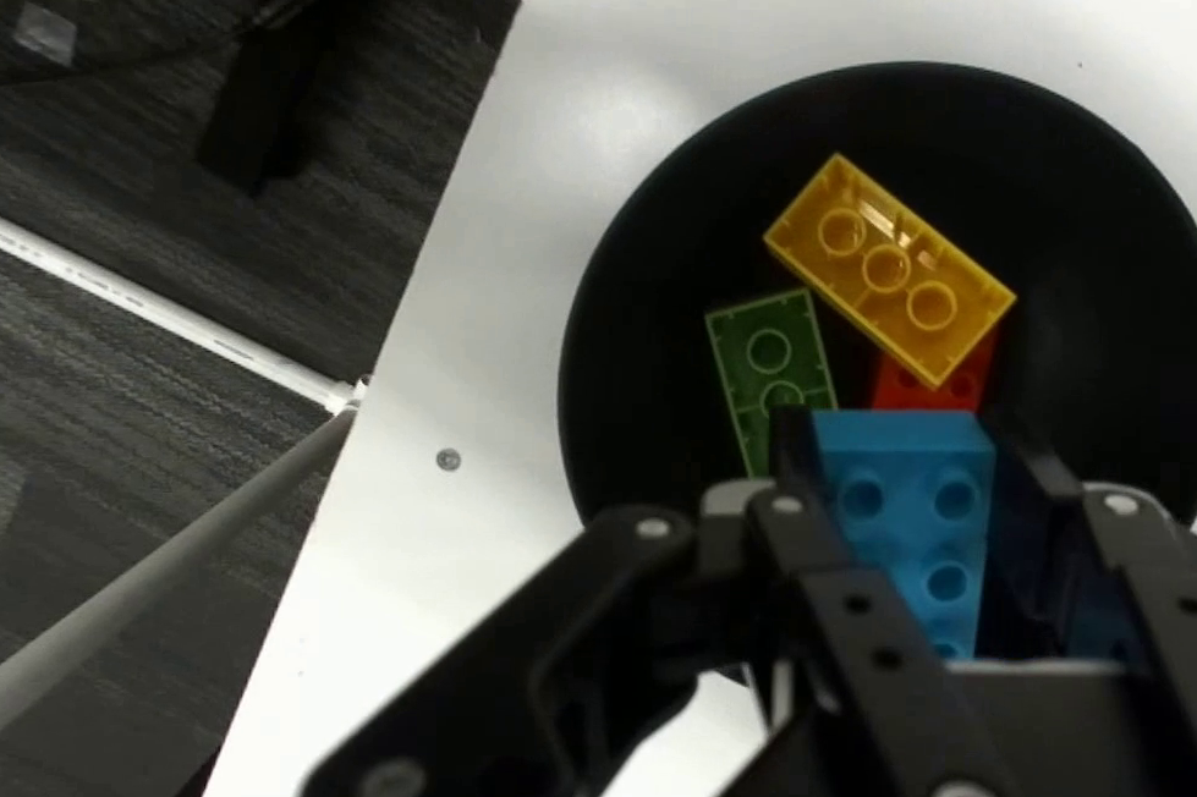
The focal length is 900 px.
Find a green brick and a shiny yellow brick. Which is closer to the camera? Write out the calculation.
Green brick: at (773, 377), depth ≈ 26.7 cm
Shiny yellow brick: at (889, 267), depth ≈ 24.1 cm
Compare the depths: 24.1 < 26.7
Closer: shiny yellow brick
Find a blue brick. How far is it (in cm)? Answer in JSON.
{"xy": [907, 462], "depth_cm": 16.1}
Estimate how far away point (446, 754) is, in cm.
8.1
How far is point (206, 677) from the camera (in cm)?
120.6
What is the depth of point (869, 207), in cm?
23.5
